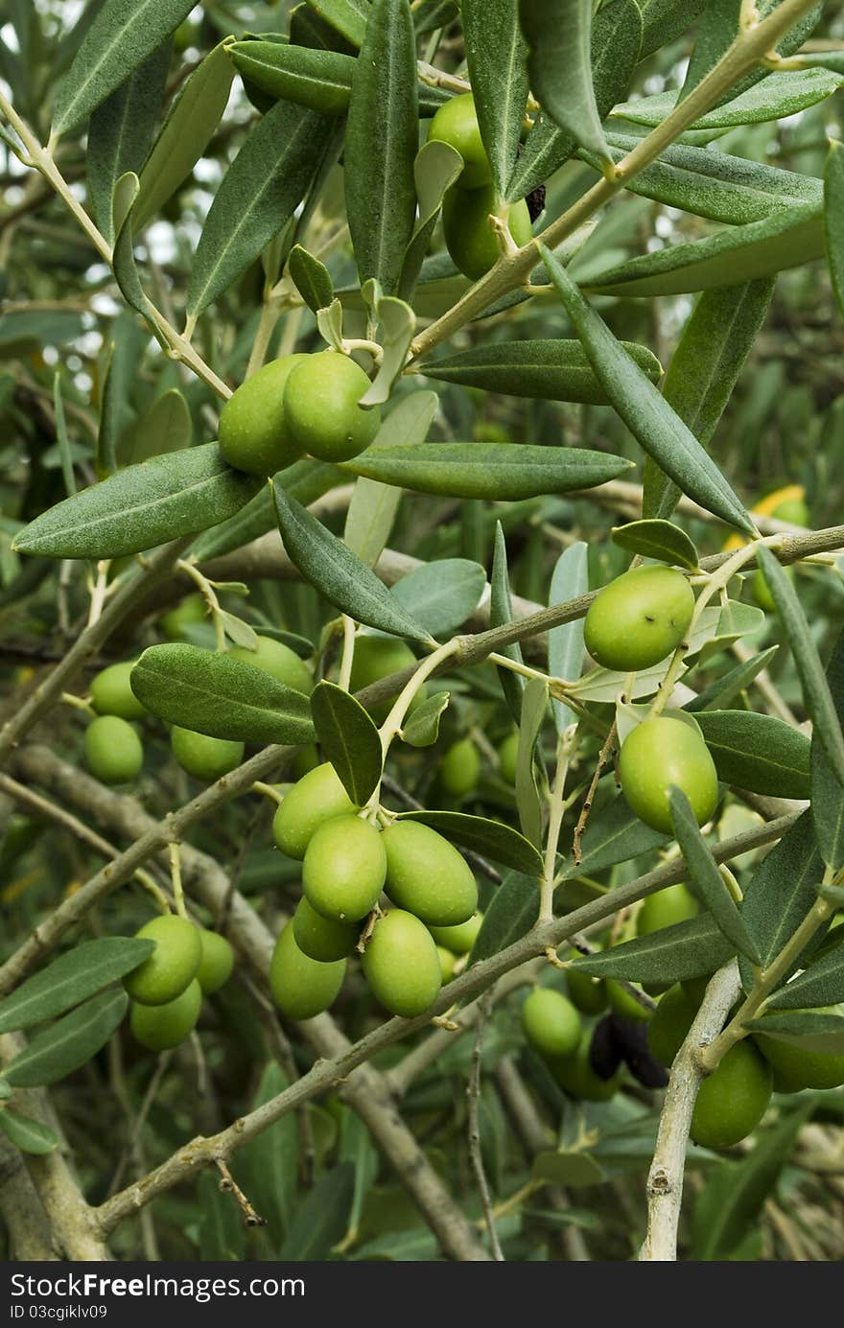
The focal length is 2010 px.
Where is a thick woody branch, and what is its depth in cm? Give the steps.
Location: (682, 1120)
Endpoints: (647, 1261), (733, 961)
Size in pixels = sqrt((733 - 647)^2 + (1261 - 961)^2) = 312 px
True size: about 6.0 cm
Depth = focal length * true size / size in pixels = 2010 * 6.0 / 312 = 38.7 cm
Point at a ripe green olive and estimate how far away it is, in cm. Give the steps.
Location: (259, 421)
Endpoints: (247, 473), (274, 361)
Size in pixels = sqrt((274 - 247)^2 + (473 - 361)^2) = 115 px
True size: about 2.1 cm
Depth = focal length * true size / size in pixels = 2010 * 2.1 / 115 = 36.7 cm
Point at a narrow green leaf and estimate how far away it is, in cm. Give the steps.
Location: (646, 407)
Endpoints: (543, 245), (750, 533)
Size in pixels = sqrt((750 - 543)^2 + (533 - 245)^2) = 355 px
True size: about 6.4 cm
Depth = focal length * true size / size in pixels = 2010 * 6.4 / 355 = 36.2 cm
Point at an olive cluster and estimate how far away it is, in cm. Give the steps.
Location: (355, 903)
Endpoints: (316, 768), (410, 1017)
Size in pixels = sqrt((410 - 316)^2 + (1017 - 768)^2) = 266 px
True size: about 5.1 cm
Depth = focal length * true size / size in pixels = 2010 * 5.1 / 266 = 38.5 cm
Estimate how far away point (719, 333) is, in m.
0.397
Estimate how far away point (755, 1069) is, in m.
0.406
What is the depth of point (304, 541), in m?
0.391
